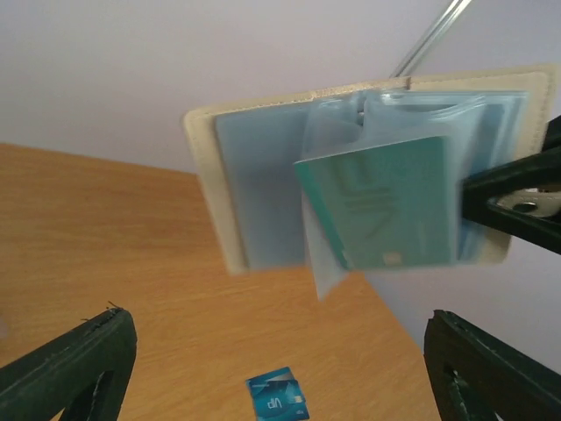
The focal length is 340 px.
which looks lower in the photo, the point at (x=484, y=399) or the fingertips In the photo, the point at (x=484, y=399) appears lower than the fingertips.
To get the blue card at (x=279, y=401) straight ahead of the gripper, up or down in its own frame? The gripper should go down.
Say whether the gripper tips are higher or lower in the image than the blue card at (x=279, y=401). In the image, the gripper tips appear higher than the blue card at (x=279, y=401).
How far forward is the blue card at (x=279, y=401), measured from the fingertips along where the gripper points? Estimated 22.5 cm.
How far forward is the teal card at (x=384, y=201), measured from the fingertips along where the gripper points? Estimated 6.5 cm.
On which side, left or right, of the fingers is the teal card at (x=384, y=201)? Right, I think.
